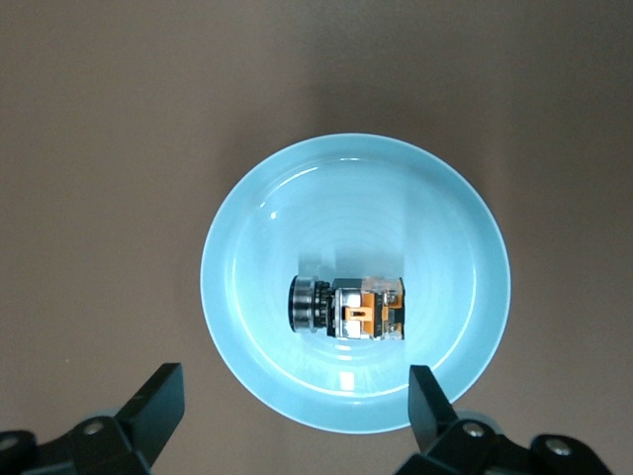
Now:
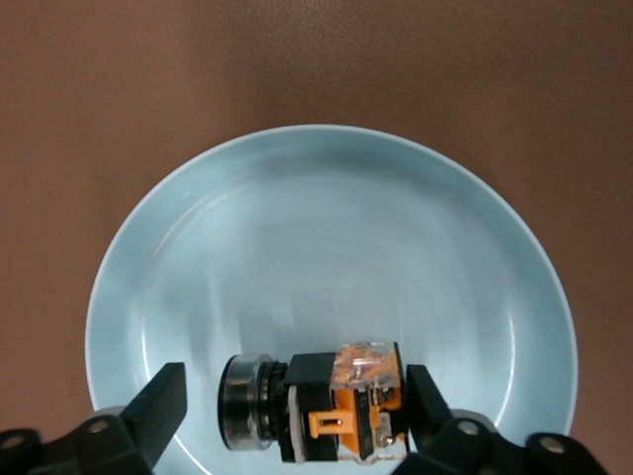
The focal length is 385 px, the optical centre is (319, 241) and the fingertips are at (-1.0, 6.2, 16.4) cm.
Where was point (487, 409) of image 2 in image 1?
[455, 326]
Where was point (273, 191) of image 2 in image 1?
[328, 173]
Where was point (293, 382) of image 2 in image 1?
[337, 289]
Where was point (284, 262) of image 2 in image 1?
[331, 220]
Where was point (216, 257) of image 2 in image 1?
[287, 213]
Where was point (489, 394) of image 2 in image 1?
[456, 317]
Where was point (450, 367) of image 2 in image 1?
[434, 296]
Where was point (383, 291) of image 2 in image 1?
[395, 243]
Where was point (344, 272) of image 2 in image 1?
[371, 229]
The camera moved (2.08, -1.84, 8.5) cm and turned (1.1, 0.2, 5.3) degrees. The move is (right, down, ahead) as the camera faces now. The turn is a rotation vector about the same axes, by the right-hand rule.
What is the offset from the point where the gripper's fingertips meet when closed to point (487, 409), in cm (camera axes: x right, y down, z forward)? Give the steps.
Same point in image 1: (455, 326)
Lens distortion: small
Without the rotation = (455, 326) rotated by (-1.1, -0.2, -5.3) degrees = (462, 321)
Shift in y = 321 − 409 = -88 px
Pixels from centre = 321 − 241 = 80 px
Depth = (focal length × move down − pixels from centre × move ahead) / shift = (385 × (-1.84) − 80 × 8.5) / (-88) = (-708.4 − 680) / (-88) = -1388.4 / (-88) = 15.8 cm
Right of the camera = (x − centre x) × depth / focal length = (487 − 319) × 15.8 / 385 = 6.9 cm
Down from the camera = (y − centre y) × depth / focal length = (409 − 241) × 15.8 / 385 = 6.9 cm
From the fingertips = (right, down, depth) − fingertips = (6.9, 6.9, 15.8) − (-1.0, 6.2, 16.4) = (7.9, 0.7, -0.6) cm
Would closing now pinch that exact spot? no
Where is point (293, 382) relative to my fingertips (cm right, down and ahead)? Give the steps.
Same point in image 1: (337, 289)
Lens distortion: small
Without the rotation = (337, 289) rotated by (-1.1, -0.2, -5.3) degrees = (340, 295)
Shift in y = 295 − 382 = -87 px
Pixels from centre = 295 − 241 = 54 px
Depth = (focal length × move down − pixels from centre × move ahead) / shift = (385 × (-1.84) − 54 × 8.5) / (-87) = (-708.4 − 459) / (-87) = -1167.4 / (-87) = 13.4 cm
Right of the camera = (x − centre x) × depth / focal length = (293 − 319) × 13.4 / 385 = -0.9 cm
Down from the camera = (y − centre y) × depth / focal length = (382 − 241) × 13.4 / 385 = 4.9 cm
From the fingertips = (right, down, depth) − fingertips = (-0.9, 4.9, 13.4) − (-1.0, 6.2, 16.4) = (0.1, -1.3, -3.0) cm
Would closing now pinch that exact spot? maybe
